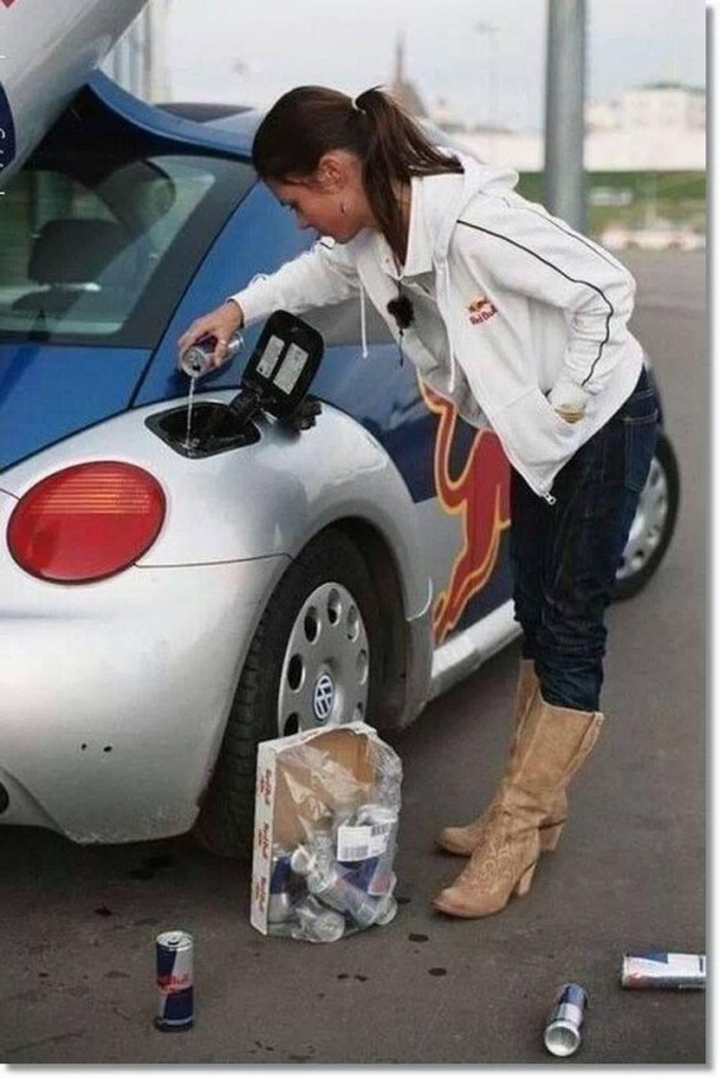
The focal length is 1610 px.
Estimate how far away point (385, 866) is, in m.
3.133
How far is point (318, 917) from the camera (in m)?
3.111
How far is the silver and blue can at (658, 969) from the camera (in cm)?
292.4
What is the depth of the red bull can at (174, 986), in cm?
274.2
